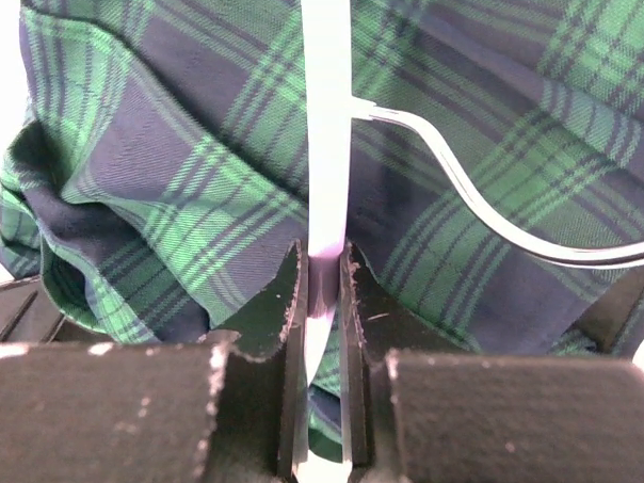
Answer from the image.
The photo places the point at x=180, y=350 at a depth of 0.04 m.
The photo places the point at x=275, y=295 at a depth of 0.10 m.
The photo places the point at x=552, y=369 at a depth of 0.04 m.
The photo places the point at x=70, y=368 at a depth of 0.04 m.
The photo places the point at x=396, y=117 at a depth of 0.16 m.
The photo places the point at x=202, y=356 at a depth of 0.04 m.
